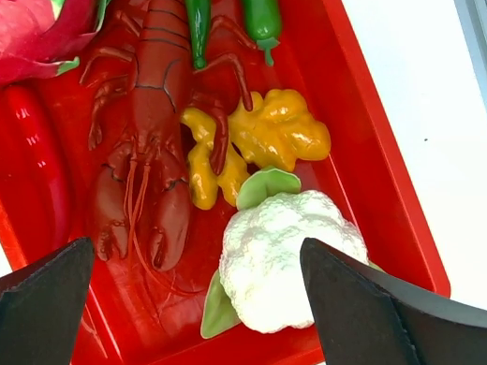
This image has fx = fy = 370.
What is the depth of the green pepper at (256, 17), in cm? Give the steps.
Actual size ~ 2.9 cm
Opposite edges: (245, 19), (279, 14)
Size in pixels = sqrt((279 - 245)**2 + (19 - 14)**2) = 34 px
Distance from the camera = focal length * actual size / size in pixels = 370 * 2.9 / 34 = 31.6 cm
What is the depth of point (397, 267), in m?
0.30
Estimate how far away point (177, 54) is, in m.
0.28
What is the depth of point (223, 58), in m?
0.29
